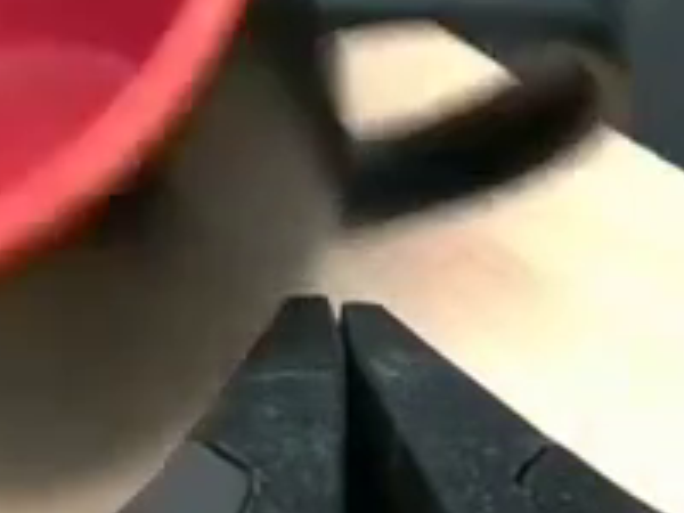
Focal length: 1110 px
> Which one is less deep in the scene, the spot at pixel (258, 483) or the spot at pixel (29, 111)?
spot at pixel (258, 483)
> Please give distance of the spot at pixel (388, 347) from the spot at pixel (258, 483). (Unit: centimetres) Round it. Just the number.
3
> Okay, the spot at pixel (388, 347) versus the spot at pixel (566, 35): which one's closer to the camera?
spot at pixel (388, 347)
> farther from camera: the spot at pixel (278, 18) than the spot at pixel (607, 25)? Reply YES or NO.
NO.
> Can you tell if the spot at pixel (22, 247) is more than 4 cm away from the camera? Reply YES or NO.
YES.
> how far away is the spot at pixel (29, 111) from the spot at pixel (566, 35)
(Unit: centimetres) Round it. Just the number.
7
